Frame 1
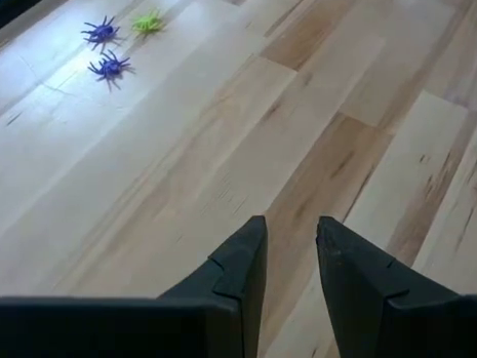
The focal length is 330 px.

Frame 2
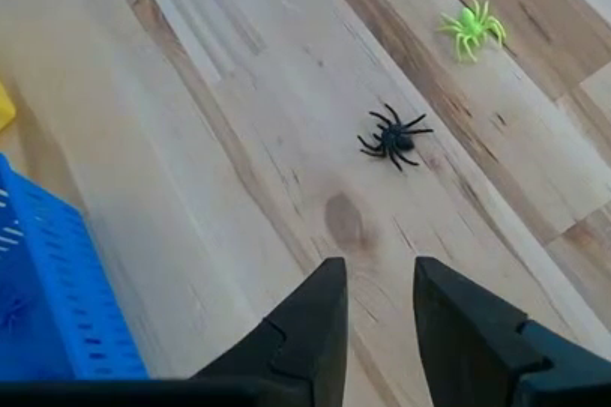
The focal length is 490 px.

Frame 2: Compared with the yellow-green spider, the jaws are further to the left in the image.
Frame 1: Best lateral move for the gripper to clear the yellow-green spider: right.
